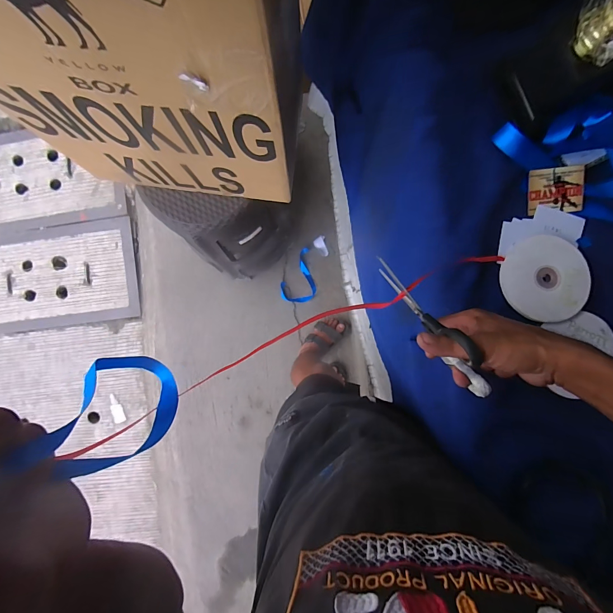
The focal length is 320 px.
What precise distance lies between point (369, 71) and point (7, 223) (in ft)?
5.51

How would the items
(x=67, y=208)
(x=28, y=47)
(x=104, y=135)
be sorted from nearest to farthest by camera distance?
(x=28, y=47)
(x=104, y=135)
(x=67, y=208)

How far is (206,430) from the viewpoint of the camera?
1305 mm

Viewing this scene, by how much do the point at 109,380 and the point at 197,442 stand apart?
474mm

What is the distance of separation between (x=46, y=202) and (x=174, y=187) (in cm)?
113.6

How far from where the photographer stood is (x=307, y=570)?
0.25 meters

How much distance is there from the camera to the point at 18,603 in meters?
0.12

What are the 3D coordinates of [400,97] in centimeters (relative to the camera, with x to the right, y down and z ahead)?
(13.7, -30.4, 46.3)

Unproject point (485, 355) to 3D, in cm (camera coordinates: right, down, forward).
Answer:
(16.3, 4.5, 29.0)

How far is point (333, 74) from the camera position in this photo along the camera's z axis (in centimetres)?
64.0

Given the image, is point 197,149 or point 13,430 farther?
point 197,149

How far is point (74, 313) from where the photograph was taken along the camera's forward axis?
1439mm

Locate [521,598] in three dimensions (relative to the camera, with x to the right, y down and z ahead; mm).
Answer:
(132, 180, 196)

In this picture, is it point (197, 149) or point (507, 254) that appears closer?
point (507, 254)

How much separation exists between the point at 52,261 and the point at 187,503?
3.936 ft

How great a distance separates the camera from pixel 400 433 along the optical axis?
18.00 inches

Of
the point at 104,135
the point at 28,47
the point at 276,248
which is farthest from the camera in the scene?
the point at 276,248

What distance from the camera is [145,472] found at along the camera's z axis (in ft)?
4.70

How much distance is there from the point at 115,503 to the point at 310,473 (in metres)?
1.48

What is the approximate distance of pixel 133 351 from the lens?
1457mm

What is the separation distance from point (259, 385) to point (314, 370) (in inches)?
20.38

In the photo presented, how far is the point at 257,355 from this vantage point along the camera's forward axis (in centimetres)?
131.2

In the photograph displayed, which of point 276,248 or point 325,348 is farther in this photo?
point 325,348
